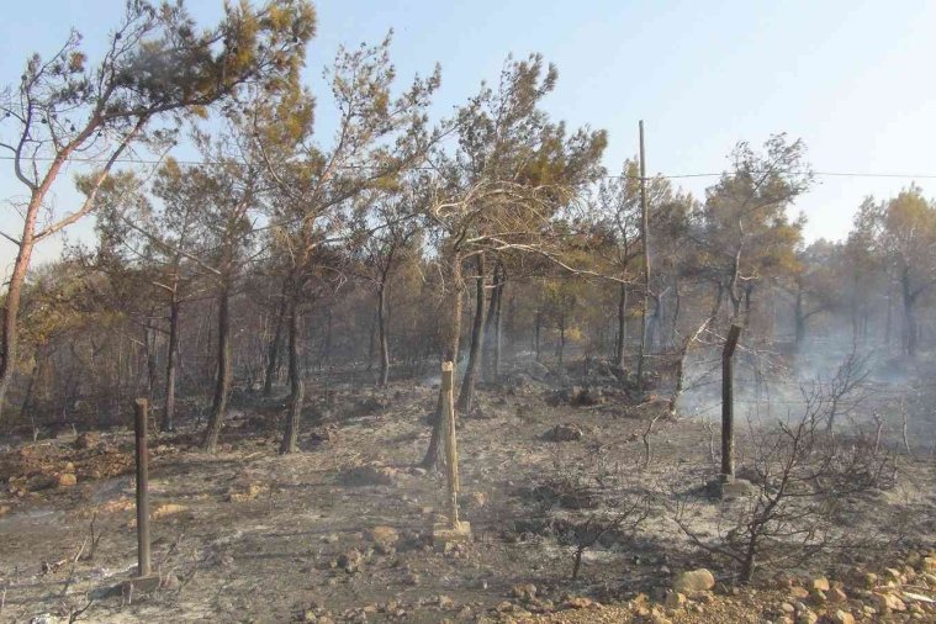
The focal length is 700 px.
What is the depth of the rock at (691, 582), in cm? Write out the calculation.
Edges: (672, 583), (715, 578)
Actual span ≈ 36.5 cm
Span in pixels = √((715 − 672)² + (583 − 578)²) = 43 px
Distance from the camera = focal length × actual span ÷ span in pixels = 700 × 36.5 ÷ 43 = 594.2 cm
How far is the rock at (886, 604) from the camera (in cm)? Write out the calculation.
Edges: (874, 602), (904, 602)
Actual span ≈ 24.1 cm
Span in pixels = 904 − 874 = 30 px
Distance from the camera = focal length × actual span ÷ span in pixels = 700 × 24.1 ÷ 30 = 562.3 cm
